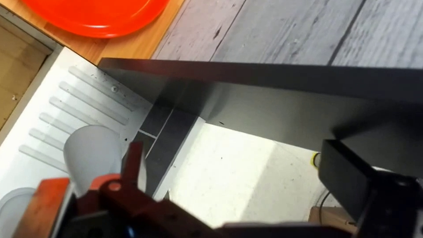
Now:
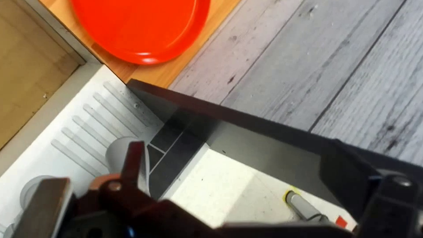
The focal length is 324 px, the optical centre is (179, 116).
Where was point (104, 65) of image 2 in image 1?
[65, 47]
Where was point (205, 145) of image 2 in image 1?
[200, 120]
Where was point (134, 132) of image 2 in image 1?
[118, 120]
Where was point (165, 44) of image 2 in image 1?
[134, 9]
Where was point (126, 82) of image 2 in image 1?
[96, 63]
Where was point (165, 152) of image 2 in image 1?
[156, 137]
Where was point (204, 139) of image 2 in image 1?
[197, 113]
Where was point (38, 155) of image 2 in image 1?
[7, 167]
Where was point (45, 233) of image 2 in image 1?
on the gripper
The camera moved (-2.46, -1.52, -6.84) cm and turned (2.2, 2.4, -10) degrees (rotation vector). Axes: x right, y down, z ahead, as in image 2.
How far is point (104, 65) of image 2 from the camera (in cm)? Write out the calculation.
Same point in image 1: (65, 47)
Lens distortion: small
With the camera's turn undone = (65, 47) rotated by (-2.2, -2.4, 10) degrees = (63, 39)
Disparity in x = 63 - 104 = -41 px
Pixels from centre = 63 - 179 = -116 px
Depth = (focal length * move right - pixels from centre * move ahead) / disparity = (324 * (-2.46) - (-116) * (-6.84)) / (-41) = (-797.04 - 793.44) / (-41) = -1590.48 / (-41) = 38.8 cm
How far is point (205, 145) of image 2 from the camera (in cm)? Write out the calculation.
Same point in image 1: (200, 120)
Lens distortion: small
With the camera's turn undone = (200, 120) rotated by (-2.2, -2.4, 10) degrees = (184, 135)
Disparity in x = 184 - 205 = -21 px
Pixels from centre = 184 - 179 = 5 px
Depth = (focal length * move right - pixels from centre * move ahead) / disparity = (324 * (-2.46) - 5 * (-6.84)) / (-21) = (-797.04 - (-34.2)) / (-21) = -762.84 / (-21) = 36.3 cm
